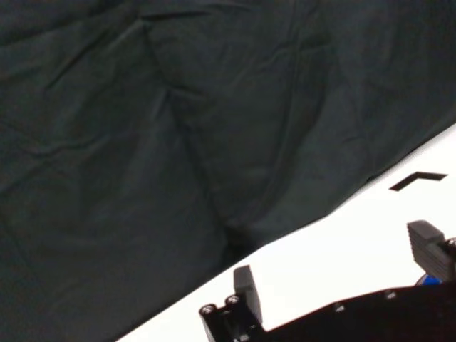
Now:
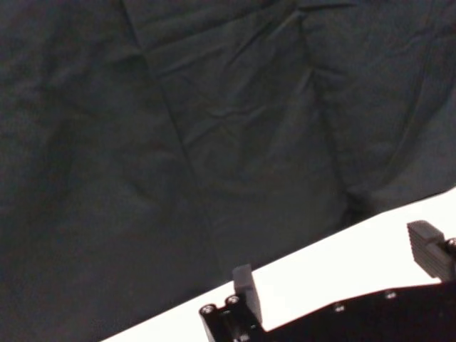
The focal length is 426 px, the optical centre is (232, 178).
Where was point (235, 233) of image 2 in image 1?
[86, 299]
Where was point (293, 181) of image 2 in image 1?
[158, 223]
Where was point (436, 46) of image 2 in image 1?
[302, 59]
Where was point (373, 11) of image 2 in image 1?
[230, 21]
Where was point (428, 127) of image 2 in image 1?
[303, 148]
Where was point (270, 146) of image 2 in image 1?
[122, 185]
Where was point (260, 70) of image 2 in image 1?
[97, 93]
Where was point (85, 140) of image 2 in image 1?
out of view
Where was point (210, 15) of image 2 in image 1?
[15, 24]
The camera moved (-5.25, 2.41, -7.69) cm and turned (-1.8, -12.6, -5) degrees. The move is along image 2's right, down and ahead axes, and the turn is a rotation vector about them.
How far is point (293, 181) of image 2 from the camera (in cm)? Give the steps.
Same point in image 1: (158, 223)
Lens distortion: small
Corrected for the turn = (158, 223) rotated by (1.8, 12.6, 5) degrees = (249, 206)
Parallax in x = 249 - 293 = -44 px
Pixels from centre = 249 - 232 = 17 px
Depth = (focal length · move right - pixels from centre · move ahead) / parallax = (426 · (-5.25) - 17 · (-7.69)) / (-44) = (-2236.5 - (-130.73)) / (-44) = -2105.77 / (-44) = 47.9 cm
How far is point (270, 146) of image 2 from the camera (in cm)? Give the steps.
Same point in image 1: (122, 185)
Lens distortion: small
Corrected for the turn = (122, 185) rotated by (1.8, 12.6, 5) degrees = (218, 166)
Parallax in x = 218 - 270 = -52 px
Pixels from centre = 218 - 232 = -14 px
Depth = (focal length · move right - pixels from centre · move ahead) / parallax = (426 · (-5.25) - (-14) · (-7.69)) / (-52) = (-2236.5 - 107.66) / (-52) = -2344.16 / (-52) = 45.1 cm
